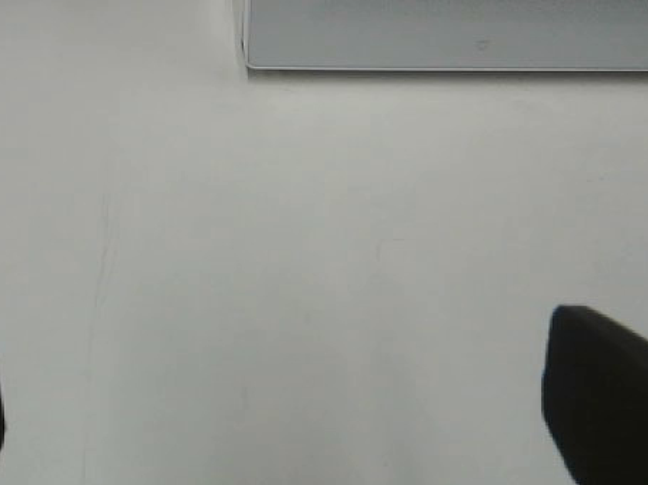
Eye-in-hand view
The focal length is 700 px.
| the spot at (274,420) depth from viewpoint (inches) | 15 |
| sensor-to-spot at (187,175) distance (inches) | 19 |
| camera depth of the spot at (577,255) (inches) | 19 |
| more distant of the spot at (399,320) / the spot at (341,137) | spot at (341,137) |
